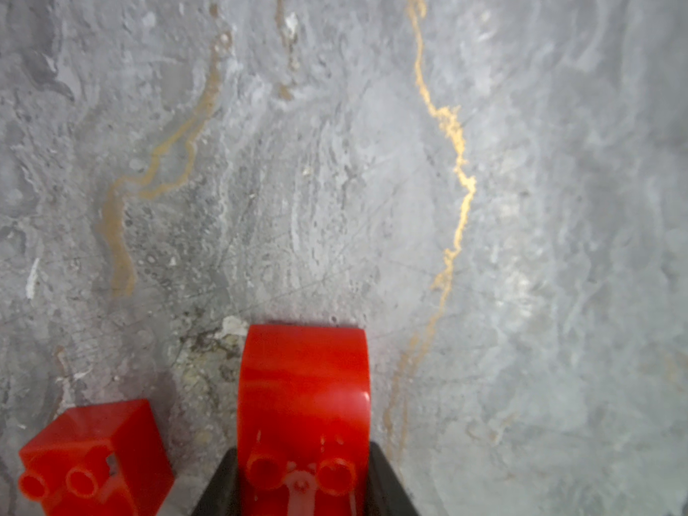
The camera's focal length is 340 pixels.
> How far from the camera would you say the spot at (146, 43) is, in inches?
3.2 in.
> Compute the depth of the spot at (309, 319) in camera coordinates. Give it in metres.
0.096 m.
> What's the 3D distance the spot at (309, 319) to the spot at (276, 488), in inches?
1.6 in.
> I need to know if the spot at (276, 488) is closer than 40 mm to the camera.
No.
